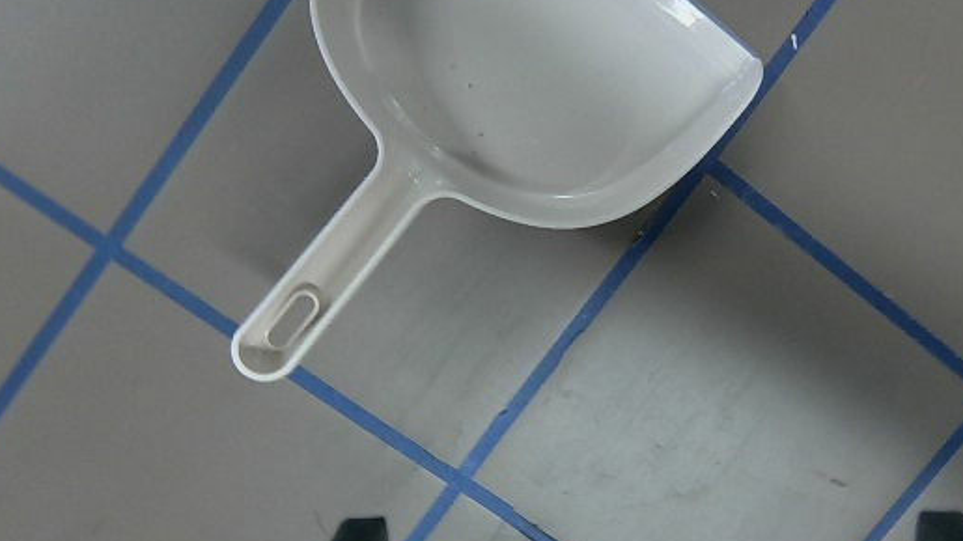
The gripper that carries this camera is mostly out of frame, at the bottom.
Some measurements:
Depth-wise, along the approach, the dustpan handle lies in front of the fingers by 265 millimetres.
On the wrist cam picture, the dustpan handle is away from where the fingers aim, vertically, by 5 millimetres up.
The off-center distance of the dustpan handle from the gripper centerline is 141 millimetres to the left.
